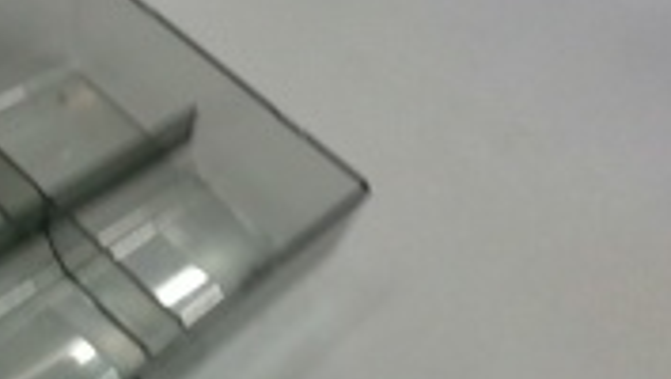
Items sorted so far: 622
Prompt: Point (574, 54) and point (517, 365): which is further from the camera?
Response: Point (574, 54) is deeper.

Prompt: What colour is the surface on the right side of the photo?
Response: It is a light grey.

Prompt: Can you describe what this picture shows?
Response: A blurry close-up shows the corner of a see-through plastic container with dividers inside, resting on a plain pale surface.

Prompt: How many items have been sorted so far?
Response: 622 items

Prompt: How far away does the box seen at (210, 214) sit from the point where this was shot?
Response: Somewhere near 259 mm.

